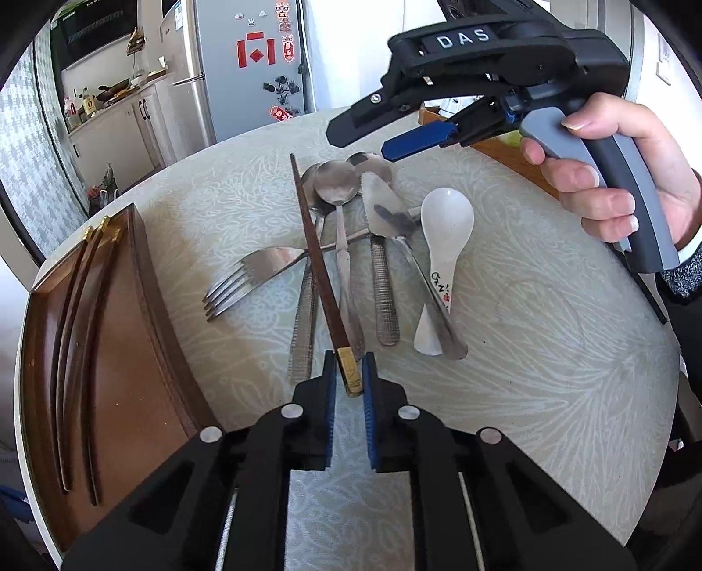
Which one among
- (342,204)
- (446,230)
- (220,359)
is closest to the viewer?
(220,359)

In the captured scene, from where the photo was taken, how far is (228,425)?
0.370ft

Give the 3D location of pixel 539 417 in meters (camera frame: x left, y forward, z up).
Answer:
(-0.105, 0.109, -0.069)

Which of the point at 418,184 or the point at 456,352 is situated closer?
the point at 456,352

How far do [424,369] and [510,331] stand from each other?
6.3 cm

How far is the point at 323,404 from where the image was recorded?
8.3 centimetres

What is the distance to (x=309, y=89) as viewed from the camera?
0.778 metres

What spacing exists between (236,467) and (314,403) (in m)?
0.034

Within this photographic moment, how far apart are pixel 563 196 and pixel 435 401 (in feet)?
0.438

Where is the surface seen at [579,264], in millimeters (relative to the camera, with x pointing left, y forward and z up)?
(-213, 179, 25)

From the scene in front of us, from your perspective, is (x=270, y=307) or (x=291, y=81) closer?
(x=270, y=307)

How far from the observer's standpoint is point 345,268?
0.168m

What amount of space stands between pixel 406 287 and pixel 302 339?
0.230 feet

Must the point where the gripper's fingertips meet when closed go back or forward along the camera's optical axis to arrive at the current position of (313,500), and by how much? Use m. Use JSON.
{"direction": "back", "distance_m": 0.038}

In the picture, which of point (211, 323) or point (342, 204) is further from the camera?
point (342, 204)

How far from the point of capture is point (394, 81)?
8.7 centimetres

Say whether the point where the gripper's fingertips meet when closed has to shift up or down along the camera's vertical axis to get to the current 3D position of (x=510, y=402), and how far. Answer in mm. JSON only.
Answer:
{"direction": "down", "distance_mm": 25}

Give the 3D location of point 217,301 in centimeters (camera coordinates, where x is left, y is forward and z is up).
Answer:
(8.3, 15.7, -0.7)

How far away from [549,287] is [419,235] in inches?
4.39

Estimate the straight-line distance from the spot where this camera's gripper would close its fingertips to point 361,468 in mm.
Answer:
53

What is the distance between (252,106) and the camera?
27.02 inches

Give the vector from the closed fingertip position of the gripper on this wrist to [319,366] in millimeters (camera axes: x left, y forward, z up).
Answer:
(15, 4, -4)

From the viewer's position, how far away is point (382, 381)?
9.4cm

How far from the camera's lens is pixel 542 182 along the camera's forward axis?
254mm

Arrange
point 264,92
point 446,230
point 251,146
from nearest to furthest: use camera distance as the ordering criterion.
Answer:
1. point 446,230
2. point 251,146
3. point 264,92

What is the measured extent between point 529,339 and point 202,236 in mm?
254

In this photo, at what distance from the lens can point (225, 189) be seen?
9.63 inches
